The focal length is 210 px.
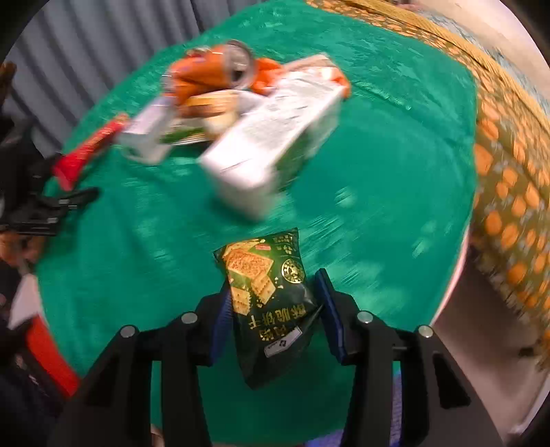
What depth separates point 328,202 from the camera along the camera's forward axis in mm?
149

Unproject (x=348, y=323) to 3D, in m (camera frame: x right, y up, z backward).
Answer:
(0.028, -0.037, -0.073)

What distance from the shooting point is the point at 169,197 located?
0.162 meters

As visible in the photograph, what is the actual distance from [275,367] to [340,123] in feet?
0.670

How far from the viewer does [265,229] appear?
145 millimetres

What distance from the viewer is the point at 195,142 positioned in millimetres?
185

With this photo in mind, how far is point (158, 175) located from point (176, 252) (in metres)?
0.082

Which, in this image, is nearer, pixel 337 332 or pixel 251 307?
pixel 337 332

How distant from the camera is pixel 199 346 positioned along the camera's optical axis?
6.2 centimetres

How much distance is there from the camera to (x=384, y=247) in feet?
0.430

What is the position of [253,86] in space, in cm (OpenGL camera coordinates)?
(-2.2, 14.0, -17.6)

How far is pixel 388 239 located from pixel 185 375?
14.1 centimetres

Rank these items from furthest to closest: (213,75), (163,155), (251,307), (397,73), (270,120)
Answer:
(397,73), (163,155), (213,75), (270,120), (251,307)

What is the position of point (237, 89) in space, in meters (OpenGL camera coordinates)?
(-0.034, 0.123, -0.159)

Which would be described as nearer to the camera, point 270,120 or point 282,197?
point 270,120

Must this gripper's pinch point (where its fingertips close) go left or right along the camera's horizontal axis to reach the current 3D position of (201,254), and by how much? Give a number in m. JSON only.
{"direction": "left", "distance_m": 0.053}

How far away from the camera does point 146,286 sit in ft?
0.444

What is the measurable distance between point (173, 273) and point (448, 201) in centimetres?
23.0

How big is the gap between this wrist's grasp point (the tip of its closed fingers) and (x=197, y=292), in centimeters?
5.4

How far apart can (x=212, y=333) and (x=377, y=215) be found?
131 mm

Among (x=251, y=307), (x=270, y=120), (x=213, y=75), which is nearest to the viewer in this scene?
(x=251, y=307)

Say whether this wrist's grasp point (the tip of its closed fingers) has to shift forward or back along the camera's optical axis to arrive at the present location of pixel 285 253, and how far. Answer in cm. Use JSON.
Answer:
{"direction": "back", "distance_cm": 2.3}

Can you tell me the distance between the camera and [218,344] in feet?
0.227

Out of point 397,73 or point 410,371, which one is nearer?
point 410,371

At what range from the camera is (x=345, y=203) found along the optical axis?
14.8 cm

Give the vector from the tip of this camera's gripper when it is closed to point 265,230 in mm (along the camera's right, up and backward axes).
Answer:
(-7, 34, -15)

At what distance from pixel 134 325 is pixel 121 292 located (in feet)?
0.099
